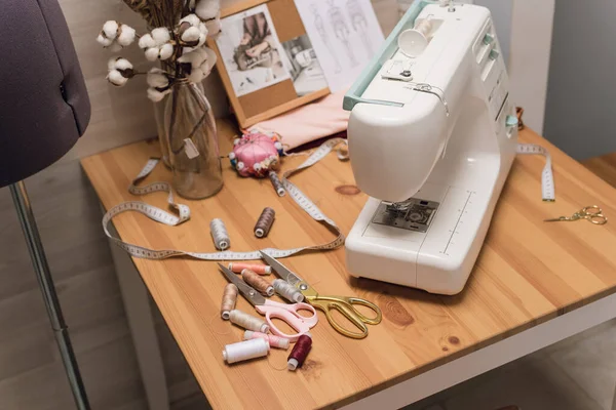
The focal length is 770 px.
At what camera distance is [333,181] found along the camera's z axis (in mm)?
1428

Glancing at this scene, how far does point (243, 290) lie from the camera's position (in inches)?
46.5

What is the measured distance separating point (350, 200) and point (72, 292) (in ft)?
2.25

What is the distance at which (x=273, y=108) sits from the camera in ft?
5.11

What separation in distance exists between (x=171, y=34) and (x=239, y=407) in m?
0.62

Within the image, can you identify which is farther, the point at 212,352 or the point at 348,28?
the point at 348,28

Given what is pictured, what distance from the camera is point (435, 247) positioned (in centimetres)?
113

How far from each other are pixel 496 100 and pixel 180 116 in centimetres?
55

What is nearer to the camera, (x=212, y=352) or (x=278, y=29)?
(x=212, y=352)

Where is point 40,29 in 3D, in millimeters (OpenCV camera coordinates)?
(-340, -224, 979)

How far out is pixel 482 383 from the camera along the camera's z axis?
76.4 inches

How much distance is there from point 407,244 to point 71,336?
36.6 inches

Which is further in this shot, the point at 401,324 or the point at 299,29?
the point at 299,29

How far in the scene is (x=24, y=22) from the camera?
0.95 metres

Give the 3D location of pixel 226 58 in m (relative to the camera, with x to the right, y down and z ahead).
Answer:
(-0.16, -0.29, 1.51)

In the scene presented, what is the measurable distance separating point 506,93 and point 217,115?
61cm

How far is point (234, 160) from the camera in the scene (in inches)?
57.4

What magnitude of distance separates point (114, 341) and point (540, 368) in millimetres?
1062

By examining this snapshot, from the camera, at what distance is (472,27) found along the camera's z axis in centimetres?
121

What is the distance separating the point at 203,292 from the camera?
1.20 metres

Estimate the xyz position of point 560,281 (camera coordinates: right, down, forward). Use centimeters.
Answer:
(38, 12, 116)
